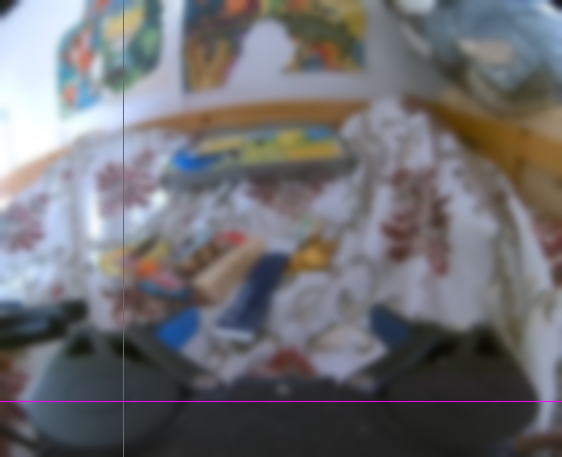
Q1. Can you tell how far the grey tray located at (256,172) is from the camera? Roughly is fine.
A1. 0.46 m

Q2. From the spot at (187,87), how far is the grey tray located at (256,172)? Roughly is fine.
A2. 0.44 m

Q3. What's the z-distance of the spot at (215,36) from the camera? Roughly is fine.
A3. 0.56 m

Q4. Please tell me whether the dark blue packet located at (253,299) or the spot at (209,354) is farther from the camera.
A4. the dark blue packet located at (253,299)

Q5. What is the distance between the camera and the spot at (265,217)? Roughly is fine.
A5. 0.41 m

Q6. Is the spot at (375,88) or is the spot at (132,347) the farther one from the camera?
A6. the spot at (375,88)

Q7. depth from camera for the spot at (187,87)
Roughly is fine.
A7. 0.64 m

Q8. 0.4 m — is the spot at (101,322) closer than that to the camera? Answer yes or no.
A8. yes

